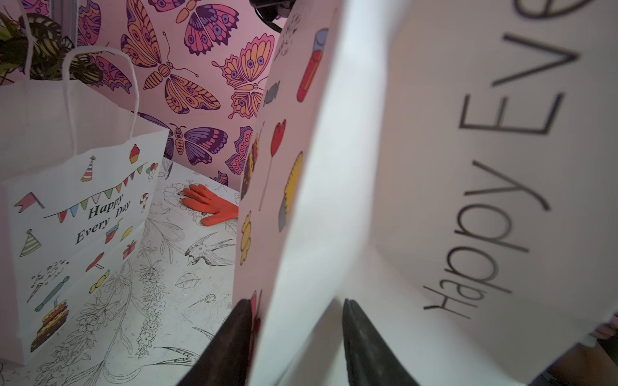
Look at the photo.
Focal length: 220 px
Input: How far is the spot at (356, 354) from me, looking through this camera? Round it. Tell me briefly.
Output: The spot at (356, 354) appears at a camera distance of 8 cm.
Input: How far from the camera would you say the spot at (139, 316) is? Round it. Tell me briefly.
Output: The estimated depth of the spot at (139, 316) from the camera is 37 cm.
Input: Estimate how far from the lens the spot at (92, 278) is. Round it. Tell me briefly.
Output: Looking through the camera, the spot at (92, 278) is about 34 cm away.
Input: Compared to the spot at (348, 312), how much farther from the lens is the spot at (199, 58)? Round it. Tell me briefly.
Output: The difference in camera distance, the spot at (199, 58) minus the spot at (348, 312), is 53 cm.
